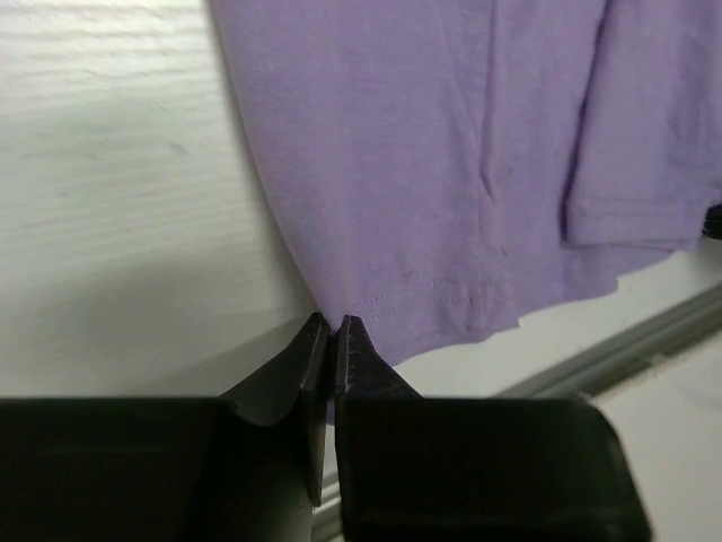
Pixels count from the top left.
Question: Point (209, 332) and point (542, 451): which of them is farther from the lens?
Answer: Point (209, 332) lies farther out.

Question: Depth to point (616, 305), please. [centimeters] Round it.
Answer: 23 cm.

Question: Camera-to-point (196, 80) range, in centimeters? Round it.
Answer: Somewhere near 12 cm.

Question: From the camera, how far is point (98, 426), in centimeters? Round it.
Answer: About 3 cm from the camera.

Question: how far away is point (335, 190) from the camera in this shot
[centimeters] Round it.
Answer: Maybe 14 cm.

Question: What depth does the camera see point (305, 425) at, in centimeters? Round it.
Answer: Its depth is about 8 cm.

Question: what is distance between point (196, 80) and point (335, 190)
[centimeters] Round it.
Answer: My estimate is 5 cm.

